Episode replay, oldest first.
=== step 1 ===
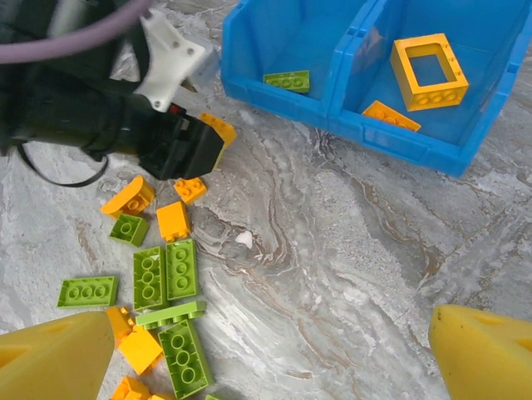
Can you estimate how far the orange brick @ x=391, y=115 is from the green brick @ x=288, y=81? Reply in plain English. About 149 mm apart.
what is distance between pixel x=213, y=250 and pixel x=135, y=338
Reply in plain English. I get 118 mm.
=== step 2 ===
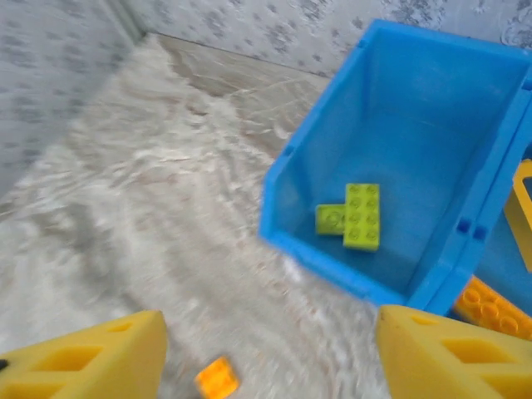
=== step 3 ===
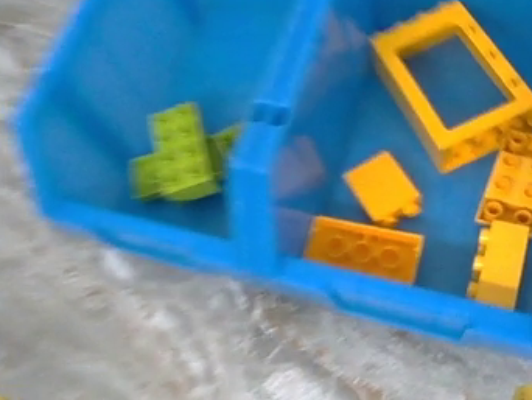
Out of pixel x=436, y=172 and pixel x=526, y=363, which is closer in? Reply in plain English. The closer one is pixel x=526, y=363.
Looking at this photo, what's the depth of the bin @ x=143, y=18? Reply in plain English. Looks like 425 mm.
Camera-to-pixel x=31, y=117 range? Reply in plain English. Approximately 348 mm.
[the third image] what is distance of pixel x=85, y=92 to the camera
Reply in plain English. The depth is 385 mm.
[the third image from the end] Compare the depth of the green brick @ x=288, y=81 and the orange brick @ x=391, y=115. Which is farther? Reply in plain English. My answer is the green brick.
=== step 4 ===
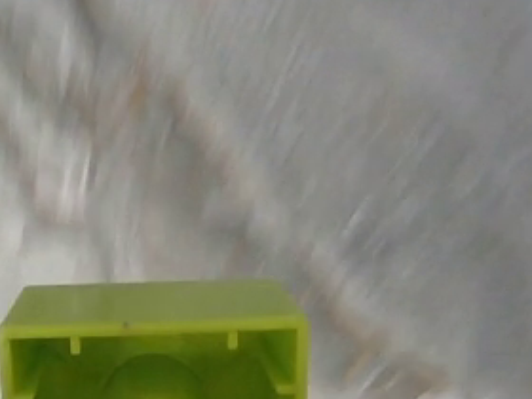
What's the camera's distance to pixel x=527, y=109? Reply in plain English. That's 250 mm.
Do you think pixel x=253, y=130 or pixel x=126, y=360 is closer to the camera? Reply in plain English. Pixel x=126, y=360 is the nearer one.
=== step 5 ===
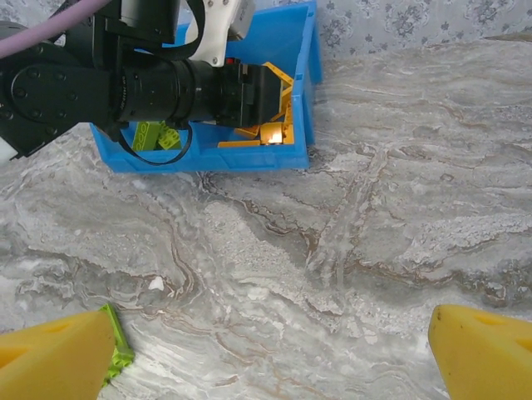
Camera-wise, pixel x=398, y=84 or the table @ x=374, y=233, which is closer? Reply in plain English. It's the table @ x=374, y=233.
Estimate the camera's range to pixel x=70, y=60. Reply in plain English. Somewhere near 206 mm.
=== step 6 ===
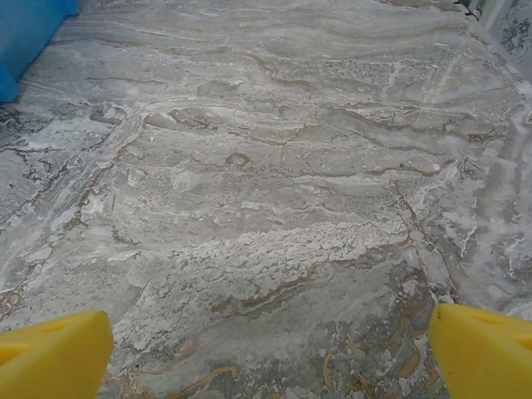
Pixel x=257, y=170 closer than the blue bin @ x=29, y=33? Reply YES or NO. YES.
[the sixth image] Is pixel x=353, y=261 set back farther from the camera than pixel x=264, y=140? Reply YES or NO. NO.
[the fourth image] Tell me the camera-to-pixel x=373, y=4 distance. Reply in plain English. Roughly 251 mm.
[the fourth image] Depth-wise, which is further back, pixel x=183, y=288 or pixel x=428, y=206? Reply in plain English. The farther one is pixel x=428, y=206.
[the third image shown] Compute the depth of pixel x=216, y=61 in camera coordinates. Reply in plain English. It's about 471 mm away.
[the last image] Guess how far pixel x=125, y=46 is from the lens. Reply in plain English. Looks like 287 mm.
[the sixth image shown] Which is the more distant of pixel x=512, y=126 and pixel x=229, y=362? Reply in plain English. Pixel x=512, y=126 is the farther one.
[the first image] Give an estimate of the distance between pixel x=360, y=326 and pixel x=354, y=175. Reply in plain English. It comes to 170 mm.
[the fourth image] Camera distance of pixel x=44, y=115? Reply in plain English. About 228 mm.
